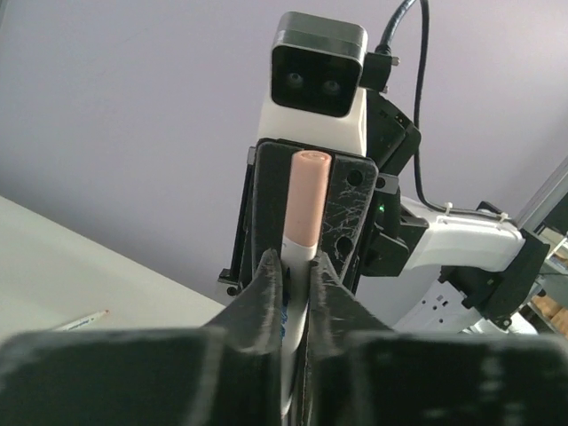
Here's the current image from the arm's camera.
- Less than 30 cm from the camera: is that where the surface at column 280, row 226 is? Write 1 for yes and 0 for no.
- 1
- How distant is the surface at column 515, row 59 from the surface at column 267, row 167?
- It's about 68.7 cm.
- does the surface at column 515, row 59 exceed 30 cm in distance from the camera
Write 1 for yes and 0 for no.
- 1
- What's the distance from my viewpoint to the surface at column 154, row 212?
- I'd say 77.6 cm.
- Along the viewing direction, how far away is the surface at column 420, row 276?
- About 81.9 cm from the camera.
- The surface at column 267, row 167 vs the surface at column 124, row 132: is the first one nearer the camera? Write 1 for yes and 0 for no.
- 1
